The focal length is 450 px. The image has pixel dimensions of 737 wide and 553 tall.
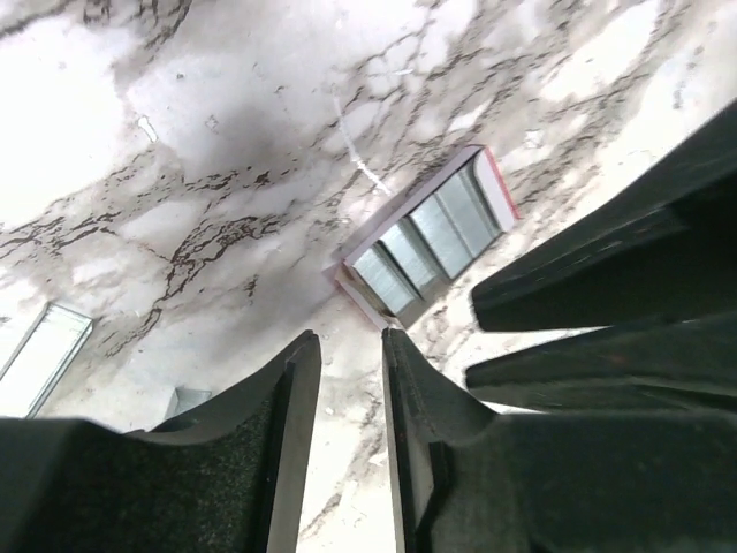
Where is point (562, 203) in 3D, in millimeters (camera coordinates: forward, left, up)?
(212, -89, 37)

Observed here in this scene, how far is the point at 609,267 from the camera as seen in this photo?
0.284ft

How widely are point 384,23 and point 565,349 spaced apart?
0.119 meters

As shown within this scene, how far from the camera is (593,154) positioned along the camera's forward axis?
21.1cm

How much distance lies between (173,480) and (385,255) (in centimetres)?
13.0

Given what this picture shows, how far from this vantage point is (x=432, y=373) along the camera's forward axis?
0.102m

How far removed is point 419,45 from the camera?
151 millimetres

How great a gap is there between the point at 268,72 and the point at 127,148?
4.5 centimetres

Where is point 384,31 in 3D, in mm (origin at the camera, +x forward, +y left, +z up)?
(144, -4, 81)

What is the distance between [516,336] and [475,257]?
6.7 cm

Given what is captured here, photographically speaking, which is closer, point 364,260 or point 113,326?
point 113,326

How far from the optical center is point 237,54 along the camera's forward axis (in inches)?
4.99

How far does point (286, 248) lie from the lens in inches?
6.07

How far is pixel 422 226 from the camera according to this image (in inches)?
6.62

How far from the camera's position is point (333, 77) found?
0.142 m

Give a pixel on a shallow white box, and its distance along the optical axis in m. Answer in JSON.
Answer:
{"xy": [426, 236], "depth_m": 0.171}

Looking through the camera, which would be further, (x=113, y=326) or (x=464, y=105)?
(x=464, y=105)
